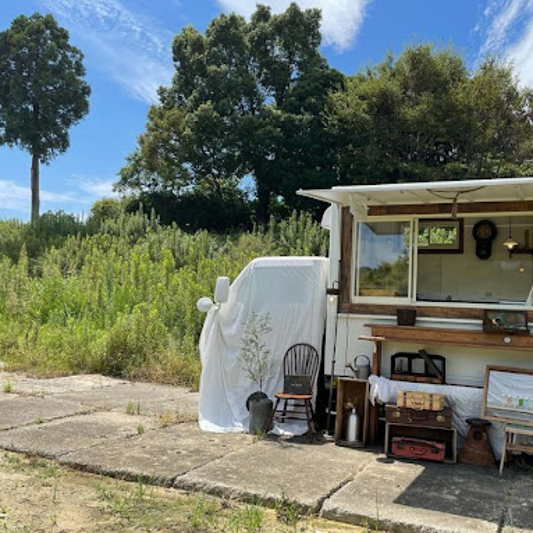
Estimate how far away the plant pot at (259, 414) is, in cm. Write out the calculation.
Endpoints: (261, 398), (260, 435)
True span ≈ 36.6 cm
Span in pixels = sqrt((261 - 260)^2 + (435 - 398)^2) = 37 px
Focal length ≈ 550 px
Distance = focal length * true span / span in pixels = 550 * 36.6 / 37 = 544.1 cm
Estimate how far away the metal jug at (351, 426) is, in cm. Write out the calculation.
Endpoints: (353, 406), (350, 443)
True span ≈ 34.6 cm
Span in pixels = sqrt((353 - 350)^2 + (443 - 406)^2) = 37 px
Distance = focal length * true span / span in pixels = 550 * 34.6 / 37 = 514.3 cm
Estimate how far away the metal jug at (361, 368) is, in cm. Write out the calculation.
Endpoints: (361, 354), (361, 379)
True span ≈ 25.0 cm
Span in pixels = 379 - 354 = 25 px
Distance = focal length * true span / span in pixels = 550 * 25.0 / 25 = 550.0 cm
